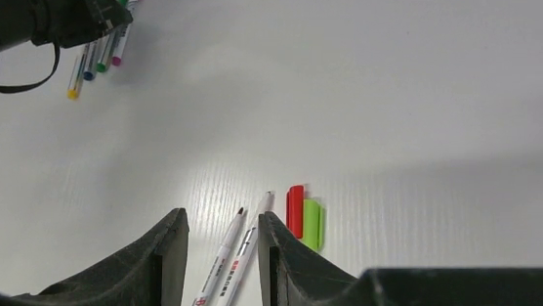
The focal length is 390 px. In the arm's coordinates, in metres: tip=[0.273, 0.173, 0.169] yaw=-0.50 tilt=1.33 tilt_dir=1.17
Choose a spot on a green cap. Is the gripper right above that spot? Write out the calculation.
Green cap: pixel (313, 211)
Spot straight below the gripper: (317, 278)
Offset right in the picture ~ 0.003 m
Offset up in the picture ~ 0.049 m
Picture right, in the arm's axes = (cos(yaw), sin(yaw)) = (cos(-0.50), sin(-0.50)) = (0.878, -0.479)
Picture up, in the arm's axes = (-sin(yaw), cos(yaw)) = (0.479, 0.878)
Move = offset right * picture right + offset up * picture up = 0.003 * (0.878, -0.479) + 0.049 * (0.479, 0.878) = (0.026, 0.042) m
Goal = tip + move = (0.273, 0.173) + (0.026, 0.042) = (0.299, 0.215) m
Length of the move = sqrt(0.026**2 + 0.042**2) = 0.049 m
Lined up (within 0.02 m)? 0.049 >= 0.02, so no
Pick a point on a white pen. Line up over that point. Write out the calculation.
White pen: pixel (242, 258)
Spot straight below the gripper: (317, 278)
Offset right in the picture ~ -0.057 m
Offset up in the picture ~ 0.018 m
Picture right, in the arm's axes = (cos(yaw), sin(yaw)) = (cos(-0.50), sin(-0.50)) = (0.878, -0.479)
Picture up, in the arm's axes = (-sin(yaw), cos(yaw)) = (0.479, 0.878)
Move = offset right * picture right + offset up * picture up = -0.057 * (0.878, -0.479) + 0.018 * (0.479, 0.878) = (-0.041, 0.043) m
Goal = tip + move = (0.273, 0.173) + (-0.041, 0.043) = (0.232, 0.216) m
Length of the move = sqrt((-0.041)**2 + 0.043**2) = 0.059 m
Lined up before the move (within 0.02 m)? 0.059 >= 0.02, so no
